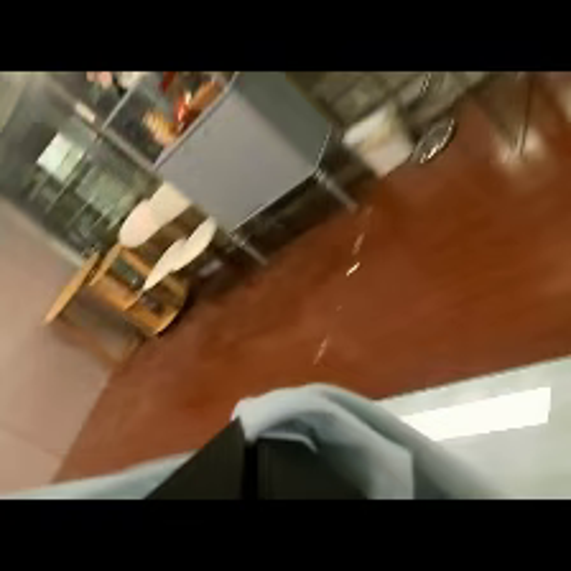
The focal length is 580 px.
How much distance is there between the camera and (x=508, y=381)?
2.138 feet

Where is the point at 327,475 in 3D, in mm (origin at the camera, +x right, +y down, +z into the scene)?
(20, 39, 144)

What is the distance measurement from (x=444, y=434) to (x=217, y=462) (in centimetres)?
58.7

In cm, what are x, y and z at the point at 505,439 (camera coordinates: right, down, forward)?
(27.0, 12.8, 61.3)

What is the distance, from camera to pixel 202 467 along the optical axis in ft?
0.48

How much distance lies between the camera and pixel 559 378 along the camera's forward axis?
0.60 metres

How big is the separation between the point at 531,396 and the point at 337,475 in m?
0.55

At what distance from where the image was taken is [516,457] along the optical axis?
0.59 meters

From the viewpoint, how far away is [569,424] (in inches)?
22.05

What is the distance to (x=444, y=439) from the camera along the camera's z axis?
67.5cm

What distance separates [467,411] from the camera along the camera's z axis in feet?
2.21

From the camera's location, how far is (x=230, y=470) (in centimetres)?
14.9

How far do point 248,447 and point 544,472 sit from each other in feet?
1.60

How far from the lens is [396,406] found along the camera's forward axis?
76.7 cm

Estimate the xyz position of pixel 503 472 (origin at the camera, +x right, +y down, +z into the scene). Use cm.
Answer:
(25.8, 15.7, 59.3)

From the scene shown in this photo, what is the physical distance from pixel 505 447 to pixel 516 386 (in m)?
0.07
